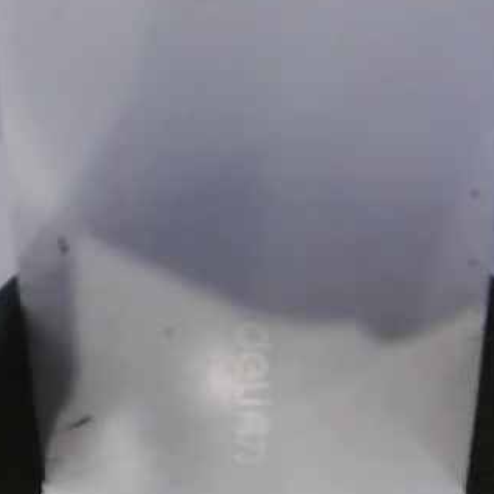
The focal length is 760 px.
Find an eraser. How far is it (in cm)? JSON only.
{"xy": [247, 118], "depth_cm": 9.5}
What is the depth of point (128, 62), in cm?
9.2
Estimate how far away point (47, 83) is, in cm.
9.3
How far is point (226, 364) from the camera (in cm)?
10.5
